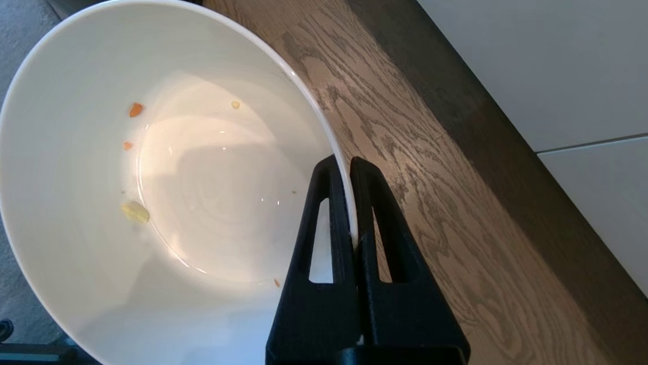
Please tell me the depth of pixel (466, 137) as seen from the camera. No need to be exact.

25 in.

How far is pixel (508, 57) from me, looking through this camera? No need to be exact.

18 in.

What's the distance to pixel (613, 196) from the camera position? No need to be exact.

18 in.

Tell me the distance from the viewpoint to pixel (422, 121). No need to be exact.

25 in.

Is it pixel (478, 196) or pixel (637, 250) that's closer to the camera?

Pixel (637, 250).

Find the real distance, not the image one, between pixel (637, 250) and pixel (614, 204). No need to be exact.

3 in.

Determine whether pixel (614, 204) is positioned at a distance of less than 31 in from the camera.

Yes.

